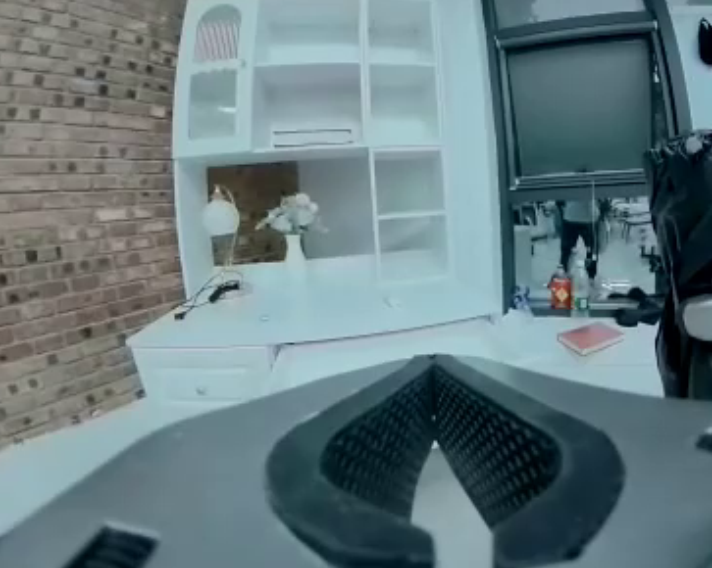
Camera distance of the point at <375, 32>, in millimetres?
Approx. 1007 millimetres
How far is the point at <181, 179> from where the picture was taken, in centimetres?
Approx. 98.7 centimetres
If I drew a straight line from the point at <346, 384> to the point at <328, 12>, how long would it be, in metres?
Approx. 1.370 metres
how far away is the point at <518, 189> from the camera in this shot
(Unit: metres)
Approx. 1.236 metres
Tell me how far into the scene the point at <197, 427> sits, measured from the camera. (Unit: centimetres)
Approx. 7.9 centimetres
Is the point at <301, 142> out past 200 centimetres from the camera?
Nope
